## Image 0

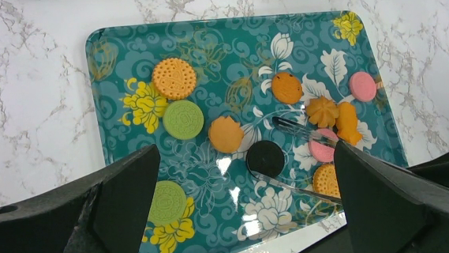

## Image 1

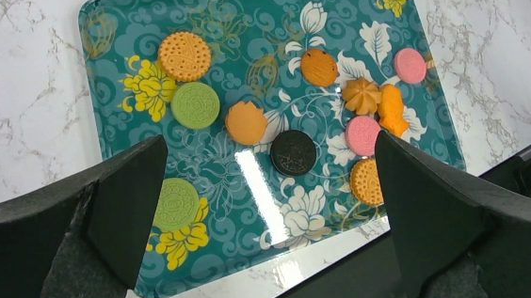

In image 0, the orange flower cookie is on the right.
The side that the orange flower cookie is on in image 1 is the right.
